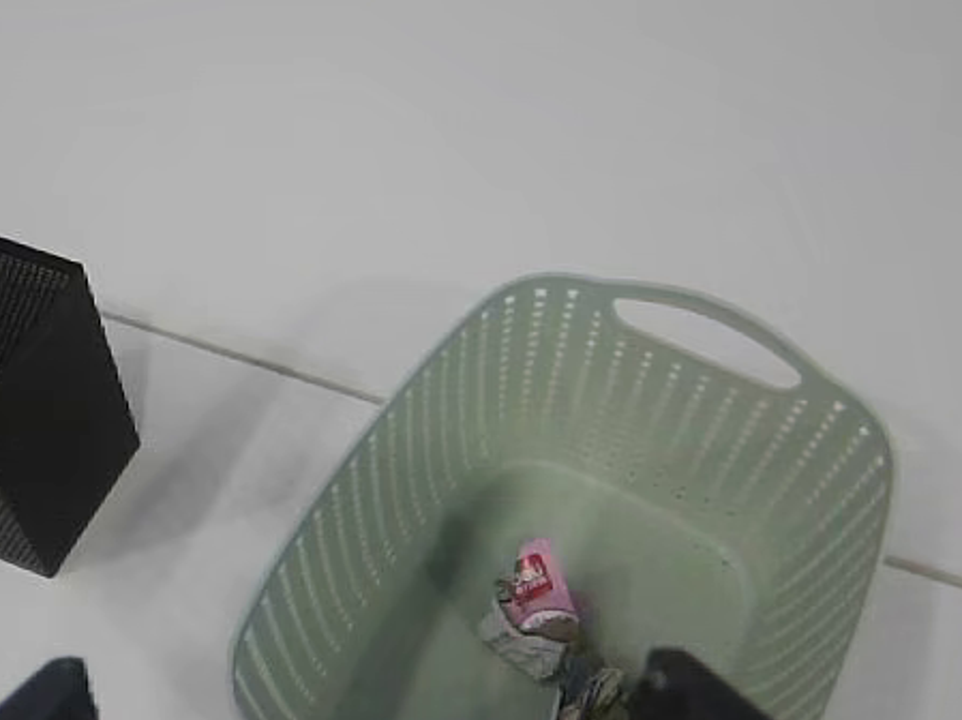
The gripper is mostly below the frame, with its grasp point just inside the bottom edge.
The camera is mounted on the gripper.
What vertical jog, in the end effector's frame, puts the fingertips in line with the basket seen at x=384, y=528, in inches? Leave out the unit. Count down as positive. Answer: 4.3
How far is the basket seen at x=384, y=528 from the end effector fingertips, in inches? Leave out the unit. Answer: 10.4
